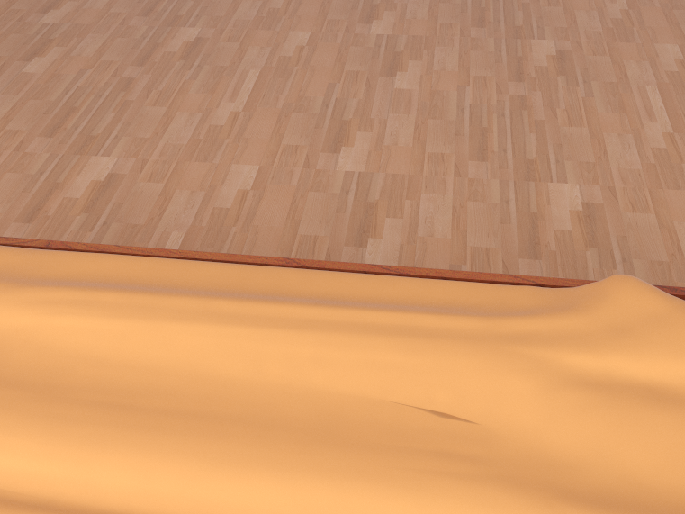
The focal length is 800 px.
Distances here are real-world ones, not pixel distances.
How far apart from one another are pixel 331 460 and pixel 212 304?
0.31 meters

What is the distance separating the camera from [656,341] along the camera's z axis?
1020 millimetres

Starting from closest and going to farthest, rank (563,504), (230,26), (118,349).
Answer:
(563,504), (118,349), (230,26)

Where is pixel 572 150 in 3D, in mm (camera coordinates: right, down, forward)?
(570, -264, 2017)

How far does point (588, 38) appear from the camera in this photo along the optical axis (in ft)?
8.32

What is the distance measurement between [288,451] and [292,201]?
104cm

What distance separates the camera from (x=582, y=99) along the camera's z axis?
2.22m

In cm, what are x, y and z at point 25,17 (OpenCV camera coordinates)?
(-109, -83, 274)

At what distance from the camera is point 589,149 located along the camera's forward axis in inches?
79.5

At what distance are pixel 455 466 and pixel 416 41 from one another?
6.23ft

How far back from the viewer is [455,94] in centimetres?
226

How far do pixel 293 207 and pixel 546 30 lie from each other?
123 centimetres

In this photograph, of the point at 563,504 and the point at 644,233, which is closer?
the point at 563,504

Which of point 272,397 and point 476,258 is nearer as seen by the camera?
point 272,397

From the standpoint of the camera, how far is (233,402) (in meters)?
0.95

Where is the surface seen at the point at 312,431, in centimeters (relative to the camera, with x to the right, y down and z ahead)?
(-3, 20, 91)

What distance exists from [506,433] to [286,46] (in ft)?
6.09

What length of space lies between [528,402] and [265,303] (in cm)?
37

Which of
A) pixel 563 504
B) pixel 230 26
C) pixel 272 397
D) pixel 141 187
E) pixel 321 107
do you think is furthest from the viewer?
pixel 230 26

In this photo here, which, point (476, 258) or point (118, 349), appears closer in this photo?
point (118, 349)

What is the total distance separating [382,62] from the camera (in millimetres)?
2424

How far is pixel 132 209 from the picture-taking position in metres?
1.84

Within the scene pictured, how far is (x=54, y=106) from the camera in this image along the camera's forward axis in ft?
7.33
